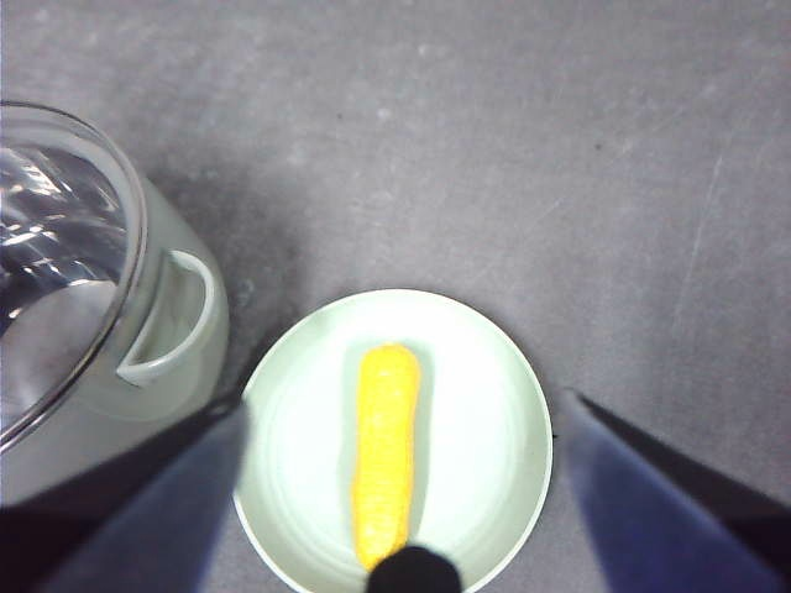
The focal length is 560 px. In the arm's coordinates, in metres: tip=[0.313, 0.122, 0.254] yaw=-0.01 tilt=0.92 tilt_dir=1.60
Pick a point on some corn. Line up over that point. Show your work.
Corn: pixel (384, 451)
Where the gripper would land: (423, 545)
Gap right in the picture ≈ -0.021 m
Gap up in the picture ≈ 0.046 m
Picture right, in the arm's axes = (cos(yaw), sin(yaw)) = (cos(-0.01), sin(-0.01)) = (1.000, -0.010)
Picture up, in the arm's axes = (-sin(yaw), cos(yaw)) = (0.010, 1.000)
Move = gap right · picture right + gap up · picture up = -0.021 · (1.000, -0.010) + 0.046 · (0.010, 1.000) = (-0.021, 0.046) m
New position = tip + move = (0.313, 0.122) + (-0.021, 0.046) = (0.292, 0.168) m
Distance to move = √((-0.021)² + 0.046²) = 0.051 m
Lined up before moving (within 0.02 m)? 0.051 ≥ 0.02, so no
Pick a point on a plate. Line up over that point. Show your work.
Plate: pixel (496, 395)
Where the gripper would land: (423, 545)
Gap right in the picture ≈ 0.050 m
Gap up in the picture ≈ 0.090 m
Picture right, in the arm's axes = (cos(yaw), sin(yaw)) = (cos(-0.01), sin(-0.01)) = (1.000, -0.010)
Picture up, in the arm's axes = (-sin(yaw), cos(yaw)) = (0.010, 1.000)
Move = gap right · picture right + gap up · picture up = 0.050 · (1.000, -0.010) + 0.090 · (0.010, 1.000) = (0.051, 0.089) m
New position = tip + move = (0.313, 0.122) + (0.051, 0.089) = (0.364, 0.211) m
Distance to move = √(0.051² + 0.089²) = 0.103 m
Lined up before moving (within 0.02 m)? 0.103 ≥ 0.02, so no
